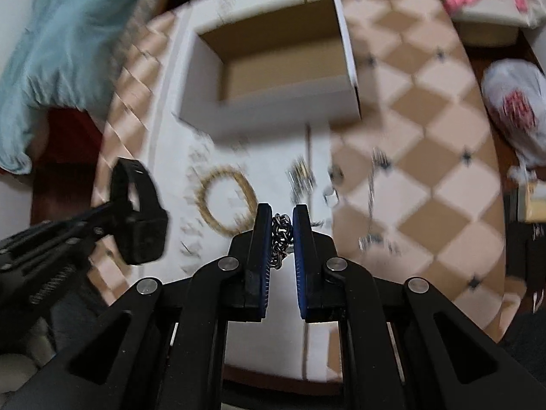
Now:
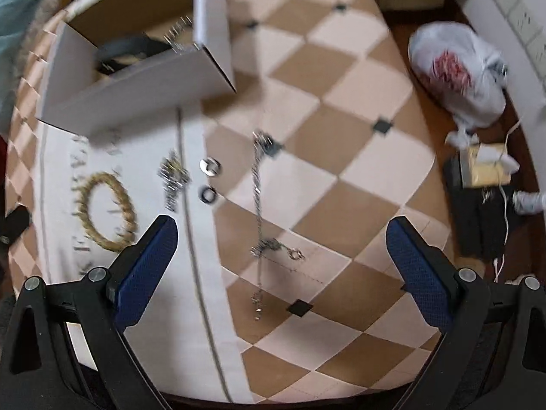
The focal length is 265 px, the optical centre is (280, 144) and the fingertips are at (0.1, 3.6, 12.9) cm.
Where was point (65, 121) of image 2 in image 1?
[200, 119]
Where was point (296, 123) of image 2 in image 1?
[404, 147]
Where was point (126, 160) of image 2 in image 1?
[252, 159]
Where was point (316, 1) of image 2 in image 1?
[421, 47]
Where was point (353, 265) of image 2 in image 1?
[434, 262]
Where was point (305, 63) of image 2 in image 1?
[413, 100]
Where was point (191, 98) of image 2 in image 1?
[322, 117]
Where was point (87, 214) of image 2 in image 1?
[203, 200]
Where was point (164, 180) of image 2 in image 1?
[292, 180]
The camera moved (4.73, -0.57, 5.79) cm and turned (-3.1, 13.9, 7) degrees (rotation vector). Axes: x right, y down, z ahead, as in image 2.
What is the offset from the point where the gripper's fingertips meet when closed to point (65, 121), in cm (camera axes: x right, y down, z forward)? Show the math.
Same point in image 1: (200, 119)
Lens distortion: too large to triangulate
Depth ≈ 18.6 cm
Right of the camera ≈ -20.0 cm
Down from the camera ≈ -2.1 cm
Offset = (right, down, depth) − fingertips = (-20.0, -2.1, 18.6) − (0.1, 3.6, 12.9) = (-20.1, -5.7, 5.7) cm
Between the fingers? no
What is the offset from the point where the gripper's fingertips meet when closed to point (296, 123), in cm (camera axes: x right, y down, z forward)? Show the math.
Same point in image 1: (404, 147)
Lens distortion: too large to triangulate
Depth ≈ 20.0 cm
Right of the camera = (x − centre x) × depth ÷ focal length = (296 − 280) × 20.0 ÷ 265 = 1.2 cm
Down from the camera = (y − centre y) × depth ÷ focal length = (123 − 144) × 20.0 ÷ 265 = -1.6 cm
Offset = (right, down, depth) − fingertips = (1.2, -1.6, 20.0) − (0.1, 3.6, 12.9) = (1.1, -5.2, 7.1) cm
Between the fingers? no
